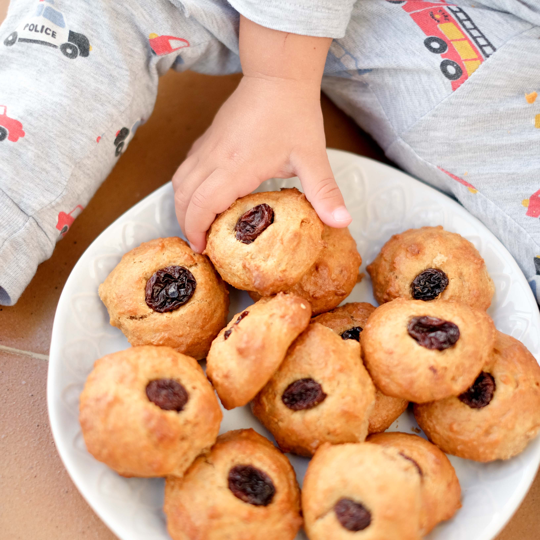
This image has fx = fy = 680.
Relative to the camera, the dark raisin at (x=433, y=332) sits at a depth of 243 millimeters.
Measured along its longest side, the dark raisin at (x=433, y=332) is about 19 millimeters.
